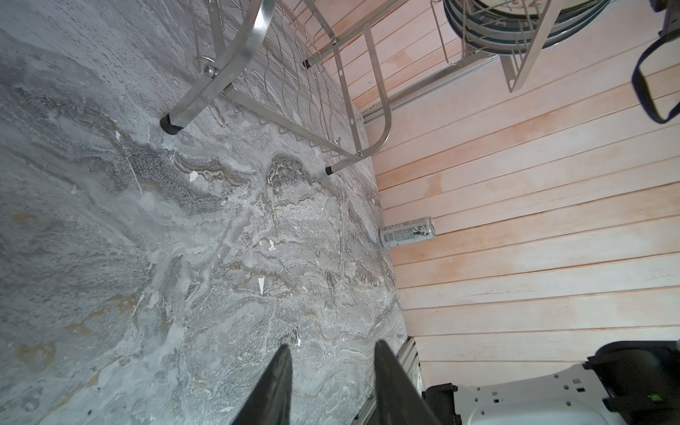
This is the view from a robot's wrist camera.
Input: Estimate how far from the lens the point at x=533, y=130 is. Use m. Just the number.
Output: 0.664
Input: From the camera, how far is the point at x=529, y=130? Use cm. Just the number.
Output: 66.8
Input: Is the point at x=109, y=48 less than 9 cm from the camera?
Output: No
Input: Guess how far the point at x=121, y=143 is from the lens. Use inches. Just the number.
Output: 7.6
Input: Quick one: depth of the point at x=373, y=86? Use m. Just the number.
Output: 0.773
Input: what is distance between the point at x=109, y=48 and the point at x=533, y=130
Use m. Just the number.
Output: 0.885
